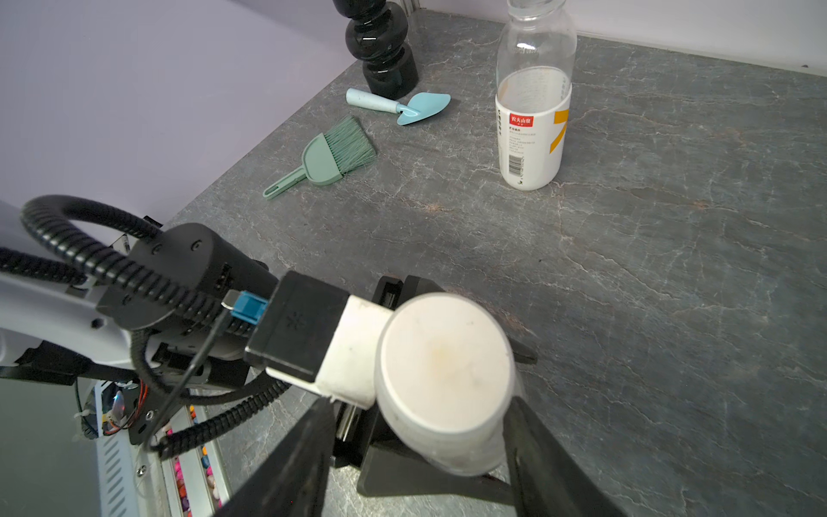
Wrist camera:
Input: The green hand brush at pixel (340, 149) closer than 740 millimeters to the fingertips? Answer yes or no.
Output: yes
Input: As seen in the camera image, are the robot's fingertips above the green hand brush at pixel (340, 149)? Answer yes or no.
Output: no
